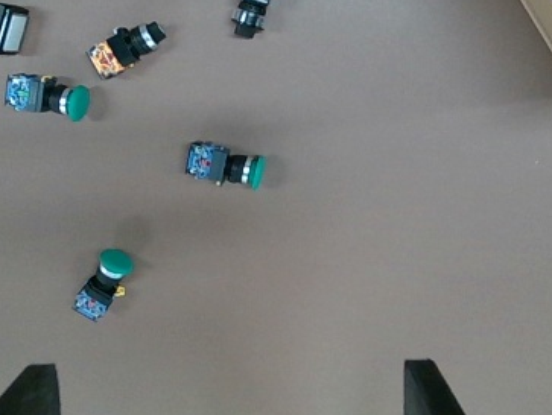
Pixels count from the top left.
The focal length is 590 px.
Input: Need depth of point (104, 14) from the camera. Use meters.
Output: Point (104, 14) sits about 0.592 meters away.
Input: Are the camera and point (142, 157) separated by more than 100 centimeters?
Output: no
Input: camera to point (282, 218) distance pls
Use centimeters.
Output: Close to 65.1 centimeters.
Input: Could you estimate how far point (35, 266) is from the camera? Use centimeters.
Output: It's about 68.0 centimeters away.
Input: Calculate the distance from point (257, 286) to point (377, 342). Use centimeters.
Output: About 15.3 centimeters.
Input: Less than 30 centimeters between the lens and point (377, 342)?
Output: no
